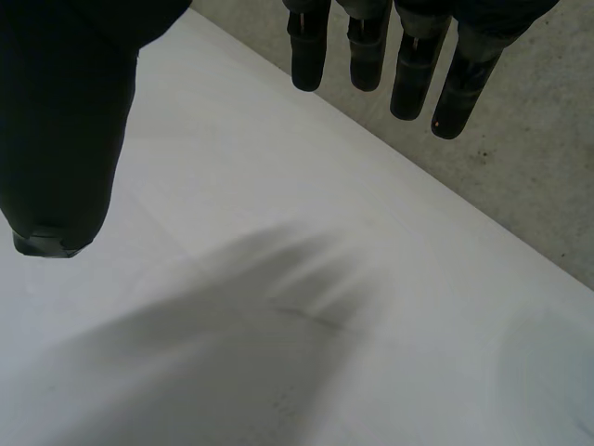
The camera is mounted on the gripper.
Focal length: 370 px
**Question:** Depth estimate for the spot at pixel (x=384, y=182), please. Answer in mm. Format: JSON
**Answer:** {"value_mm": 474}

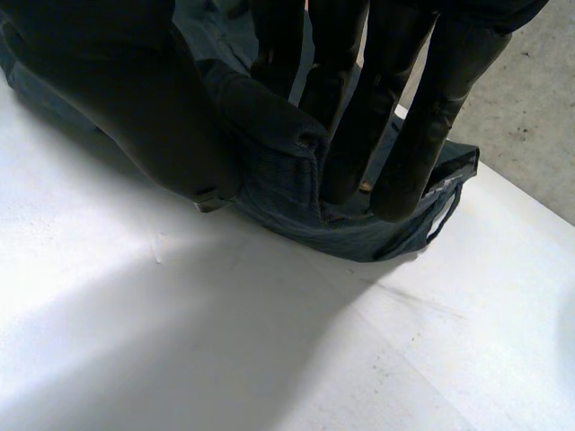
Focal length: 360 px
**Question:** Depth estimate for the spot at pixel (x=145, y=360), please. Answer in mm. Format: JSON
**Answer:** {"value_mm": 126}

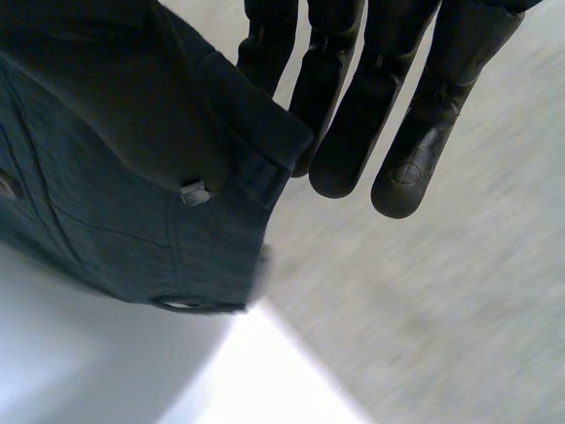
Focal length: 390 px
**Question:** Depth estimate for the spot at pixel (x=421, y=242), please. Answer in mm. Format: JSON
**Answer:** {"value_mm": 543}

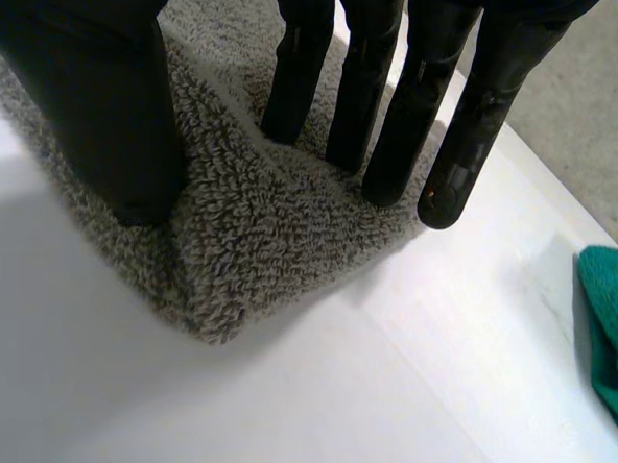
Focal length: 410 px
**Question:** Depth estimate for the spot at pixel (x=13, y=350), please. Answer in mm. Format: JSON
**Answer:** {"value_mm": 87}

